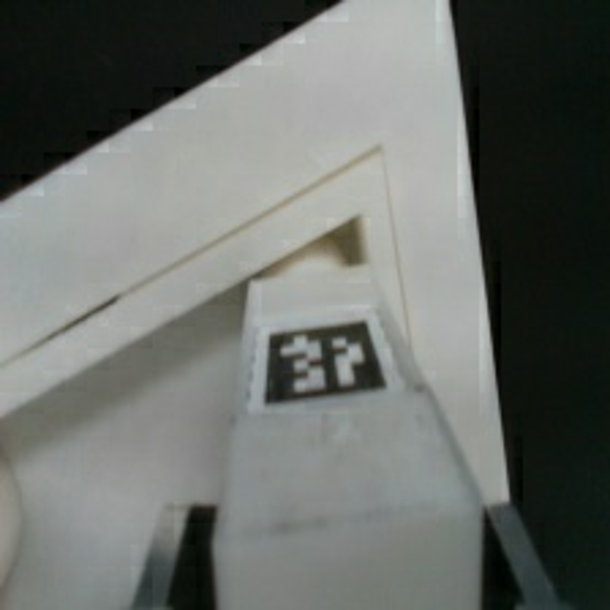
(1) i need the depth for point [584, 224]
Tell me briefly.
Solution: About 14.0 centimetres.
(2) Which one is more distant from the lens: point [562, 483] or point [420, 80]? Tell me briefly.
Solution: Farther: point [562, 483]
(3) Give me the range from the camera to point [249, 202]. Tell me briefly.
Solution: Somewhere near 10.4 centimetres.
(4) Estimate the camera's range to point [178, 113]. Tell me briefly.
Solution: Roughly 10.0 centimetres.
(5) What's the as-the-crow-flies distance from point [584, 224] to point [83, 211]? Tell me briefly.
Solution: Roughly 14.8 centimetres in a straight line.
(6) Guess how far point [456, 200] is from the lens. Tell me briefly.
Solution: 10.7 centimetres, roughly.
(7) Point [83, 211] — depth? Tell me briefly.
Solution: That's 10.2 centimetres.
